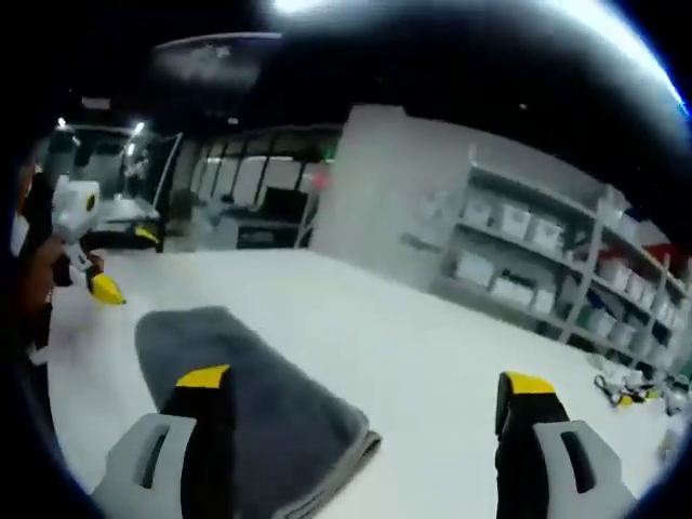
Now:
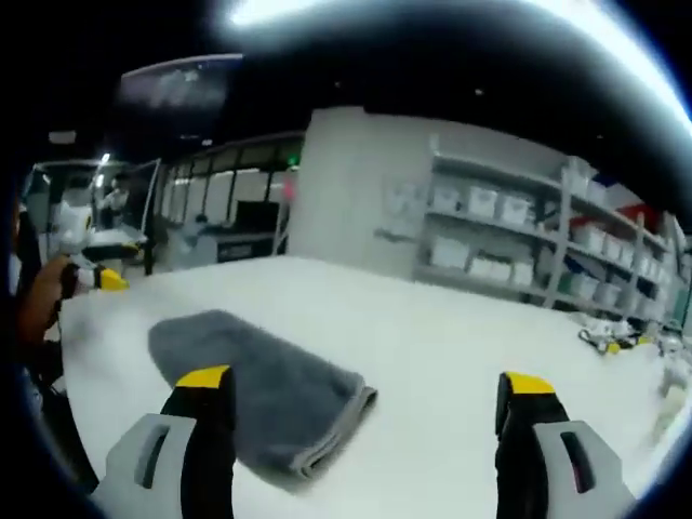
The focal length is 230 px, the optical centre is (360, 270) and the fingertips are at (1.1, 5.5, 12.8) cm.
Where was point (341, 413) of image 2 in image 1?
[337, 462]
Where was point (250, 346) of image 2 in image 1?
[248, 359]
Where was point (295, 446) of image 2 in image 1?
[279, 498]
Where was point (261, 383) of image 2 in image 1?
[256, 409]
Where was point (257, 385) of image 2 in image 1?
[252, 411]
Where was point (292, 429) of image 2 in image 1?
[280, 476]
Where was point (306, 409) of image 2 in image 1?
[300, 448]
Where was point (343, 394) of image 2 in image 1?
[343, 435]
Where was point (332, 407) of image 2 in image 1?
[329, 449]
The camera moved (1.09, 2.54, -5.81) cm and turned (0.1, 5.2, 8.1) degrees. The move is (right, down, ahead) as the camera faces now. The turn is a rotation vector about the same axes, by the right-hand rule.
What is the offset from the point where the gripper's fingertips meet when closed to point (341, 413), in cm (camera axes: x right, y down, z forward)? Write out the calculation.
Match in image 1: (337, 462)
Lens distortion: too large to triangulate
Depth ~ 21.4 cm
Right of the camera ~ -2.1 cm
Down from the camera ~ 15.6 cm
From the fingertips = (right, down, depth) - fingertips = (-2.1, 15.6, 21.4) - (1.1, 5.5, 12.8) = (-3.2, 10.1, 8.6) cm
Would the fingertips close on that exact spot? no
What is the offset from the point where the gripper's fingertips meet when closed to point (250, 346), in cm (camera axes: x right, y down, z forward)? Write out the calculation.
Match in image 1: (248, 359)
Lens distortion: too large to triangulate
Depth ~ 29.8 cm
Right of the camera ~ -16.4 cm
Down from the camera ~ 11.3 cm
From the fingertips = (right, down, depth) - fingertips = (-16.4, 11.3, 29.8) - (1.1, 5.5, 12.8) = (-17.5, 5.8, 17.0) cm
Would the fingertips close on that exact spot? no
